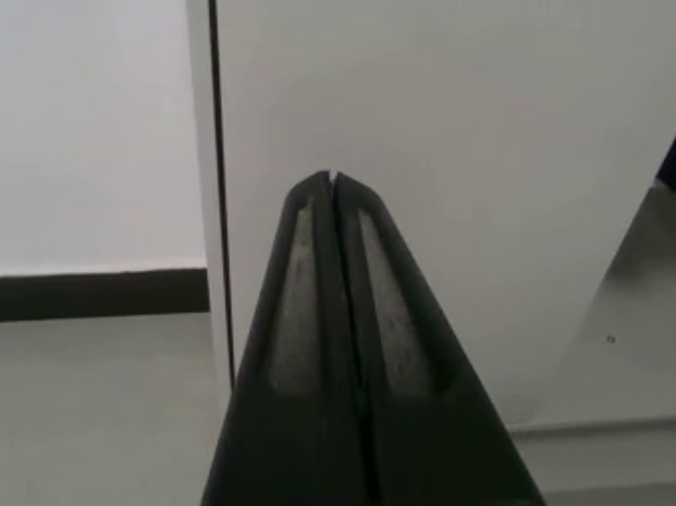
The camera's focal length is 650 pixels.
> What distance is the point at [102, 395] from the camera at? Roughly is fine. Spell it out.
Seventy-two centimetres.
> What distance is the point at [463, 321] from the camera at? Roughly is fine. Spell it out.
Forty-five centimetres.
> What distance is the point at [593, 208] from the camera at? Roughly is fine. Spell it out.
Forty centimetres.
> What distance is the point at [4, 72] from the camera at? Roughly is fine. Spell it out.
Fifty-seven centimetres.
> What distance is the point at [114, 148] from the camera at? Roughly is fine. Spell it out.
Sixty-four centimetres.
> What distance is the point at [118, 186] from the camera at? Roughly is fine. Spell it out.
Sixty-eight centimetres.
> Distance of the point at [429, 184] from the lens? Roughly is fine. Spell it out.
Thirty-six centimetres.
